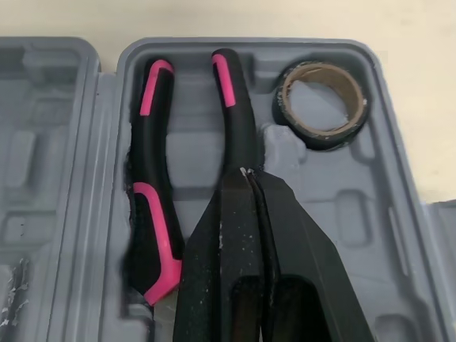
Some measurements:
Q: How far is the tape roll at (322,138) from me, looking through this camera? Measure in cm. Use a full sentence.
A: From where the picture was taken, the tape roll at (322,138) is about 13 centimetres away.
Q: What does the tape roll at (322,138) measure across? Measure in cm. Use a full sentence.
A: A gripper closing on the tape roll at (322,138) needs an opening of about 4 centimetres.
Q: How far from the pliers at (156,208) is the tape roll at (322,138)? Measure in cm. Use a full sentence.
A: The real-world distance between the tape roll at (322,138) and the pliers at (156,208) is approximately 7 centimetres.
